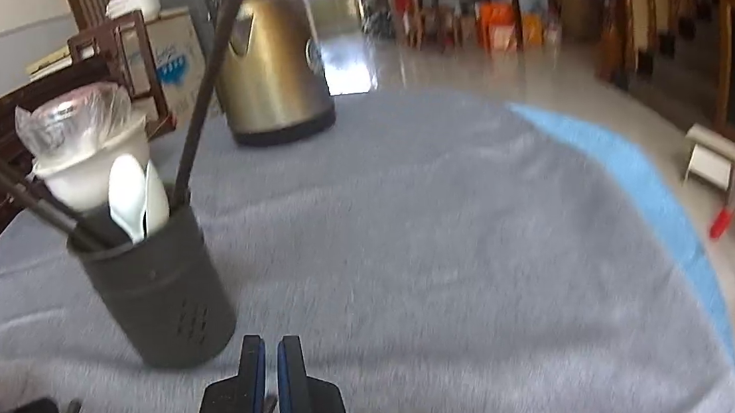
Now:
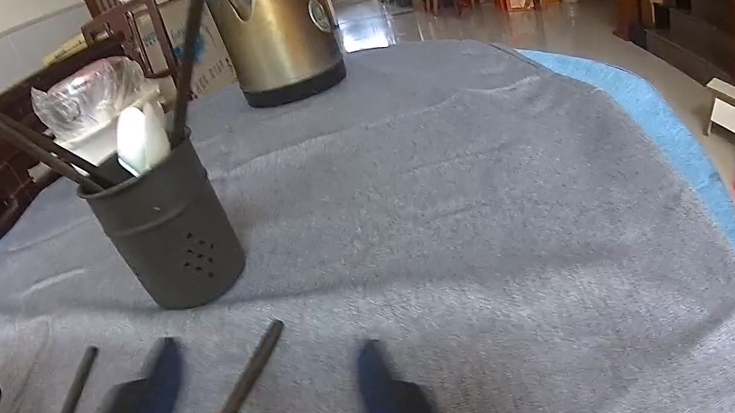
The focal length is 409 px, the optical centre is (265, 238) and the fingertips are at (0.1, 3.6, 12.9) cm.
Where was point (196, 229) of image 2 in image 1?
[191, 296]
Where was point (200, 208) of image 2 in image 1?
[196, 274]
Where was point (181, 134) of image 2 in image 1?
[181, 196]
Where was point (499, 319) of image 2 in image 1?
[491, 400]
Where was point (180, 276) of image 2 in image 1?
[172, 341]
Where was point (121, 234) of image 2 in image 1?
[113, 295]
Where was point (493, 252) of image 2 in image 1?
[487, 330]
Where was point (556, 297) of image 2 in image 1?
[546, 377]
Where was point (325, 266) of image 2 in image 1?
[319, 336]
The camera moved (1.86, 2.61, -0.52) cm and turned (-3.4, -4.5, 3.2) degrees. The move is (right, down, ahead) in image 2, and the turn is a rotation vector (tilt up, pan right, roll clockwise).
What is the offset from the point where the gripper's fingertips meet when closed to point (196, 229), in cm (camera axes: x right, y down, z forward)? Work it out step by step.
In image 1: (191, 296)
Lens distortion: small
Corrected for the turn = (191, 296) rotated by (3.4, 4.5, -3.2) degrees = (227, 274)
Disparity in y = 274 - 229 = 45 px
Pixels from centre = 274 - 238 = 36 px
Depth = (focal length * move down - pixels from centre * move ahead) / disparity = (409 * 2.61 - 36 * (-0.52)) / 45 = (1067.49 - (-18.72)) / 45 = 1086.21 / 45 = 24.1 cm
Right of the camera = (x - centre x) * depth / focal length = (196 - 265) * 24.1 / 409 = -4.1 cm
Down from the camera = (y - centre y) * depth / focal length = (229 - 238) * 24.1 / 409 = -0.5 cm
Offset = (right, down, depth) - fingertips = (-4.1, -0.5, 24.1) - (0.1, 3.6, 12.9) = (-4.2, -4.1, 11.2) cm
Between the fingers? no
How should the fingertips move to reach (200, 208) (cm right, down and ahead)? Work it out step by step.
In image 1: (196, 274)
Lens distortion: small
Corrected for the turn = (196, 274) rotated by (3.4, 4.5, -3.2) degrees = (230, 252)
Disparity in y = 252 - 208 = 44 px
Pixels from centre = 252 - 238 = 14 px
Depth = (focal length * move down - pixels from centre * move ahead) / disparity = (409 * 2.61 - 14 * (-0.52)) / 44 = (1067.49 - (-7.28)) / 44 = 1074.77 / 44 = 24.4 cm
Right of the camera = (x - centre x) * depth / focal length = (200 - 265) * 24.4 / 409 = -3.9 cm
Down from the camera = (y - centre y) * depth / focal length = (208 - 238) * 24.4 / 409 = -1.8 cm
Offset = (right, down, depth) - fingertips = (-3.9, -1.8, 24.4) - (0.1, 3.6, 12.9) = (-4.0, -5.4, 11.5) cm
Between the fingers? no
